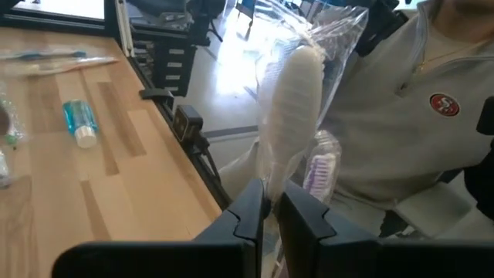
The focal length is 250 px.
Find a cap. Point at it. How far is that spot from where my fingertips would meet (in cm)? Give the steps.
Where the fingertips would meet: at (271, 185), depth ~ 11.0 cm
Cap: at (85, 134), depth ~ 32.9 cm
Forward = object depth - fingertip depth = 32.9 - 11.0 = 21.9 cm
Right of the fingertips ~ -22.6 cm
Down from the fingertips ~ -2.8 cm
Total distance = sqrt(forward**2 + right**2 + down**2) = sqrt(21.9**2 + (-22.6)**2 + (-2.8)**2) = 31.6 cm
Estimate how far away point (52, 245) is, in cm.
23.5
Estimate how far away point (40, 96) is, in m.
0.386
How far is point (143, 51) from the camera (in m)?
0.703
